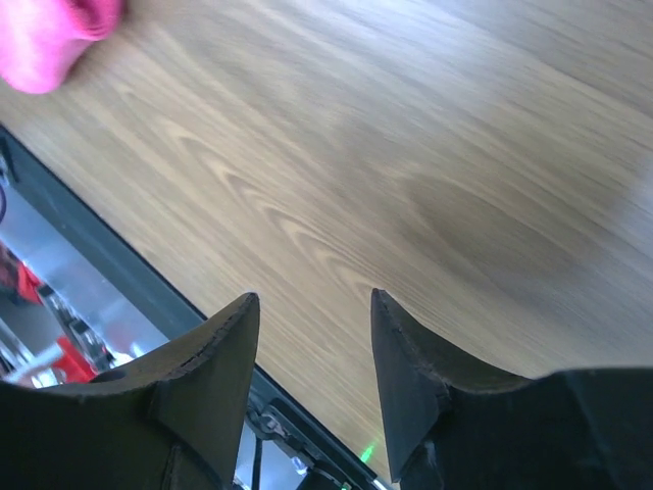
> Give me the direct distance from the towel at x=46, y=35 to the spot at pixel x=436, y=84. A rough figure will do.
approximately 186 millimeters
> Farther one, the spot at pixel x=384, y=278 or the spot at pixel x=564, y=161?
the spot at pixel x=384, y=278
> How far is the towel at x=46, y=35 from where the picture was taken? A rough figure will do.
approximately 188 millimeters
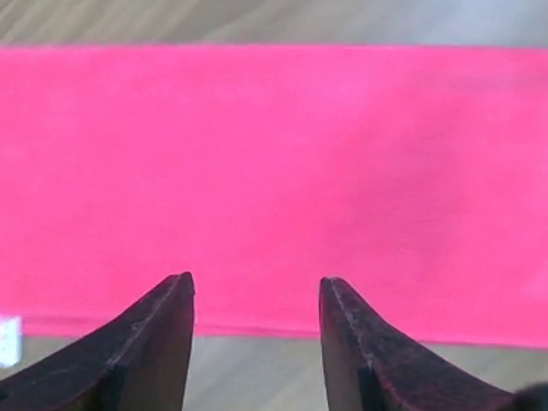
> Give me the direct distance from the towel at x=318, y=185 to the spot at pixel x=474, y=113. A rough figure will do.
approximately 86 millimeters
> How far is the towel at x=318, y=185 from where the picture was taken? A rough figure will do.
approximately 298 millimeters
